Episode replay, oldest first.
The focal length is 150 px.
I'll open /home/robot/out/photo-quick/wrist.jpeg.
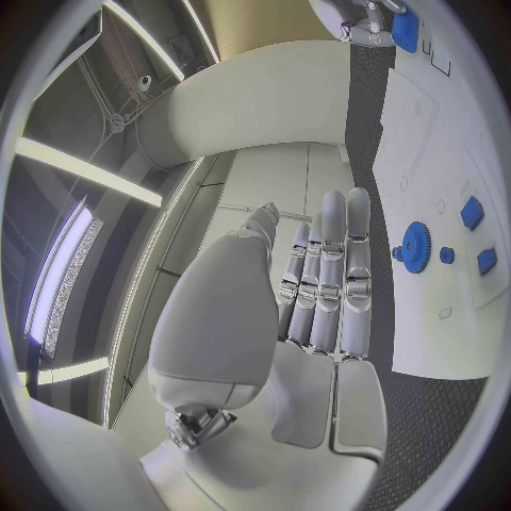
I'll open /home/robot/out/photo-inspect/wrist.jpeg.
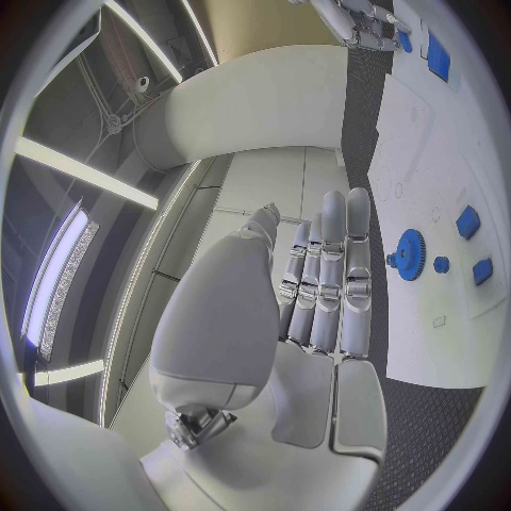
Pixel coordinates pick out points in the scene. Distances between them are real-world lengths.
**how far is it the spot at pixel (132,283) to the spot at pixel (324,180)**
approximately 7.1 ft

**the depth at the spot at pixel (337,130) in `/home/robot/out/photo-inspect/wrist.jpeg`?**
approximately 3.2 ft

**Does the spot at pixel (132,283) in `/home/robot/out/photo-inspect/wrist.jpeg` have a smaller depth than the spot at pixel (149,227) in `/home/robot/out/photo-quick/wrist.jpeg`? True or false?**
true

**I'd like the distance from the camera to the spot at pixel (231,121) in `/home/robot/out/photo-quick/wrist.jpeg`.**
approximately 3.7 ft

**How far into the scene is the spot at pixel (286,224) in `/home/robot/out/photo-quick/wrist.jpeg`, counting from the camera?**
approximately 3.8 ft

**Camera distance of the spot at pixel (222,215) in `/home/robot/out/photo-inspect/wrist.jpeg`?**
approximately 4.5 ft

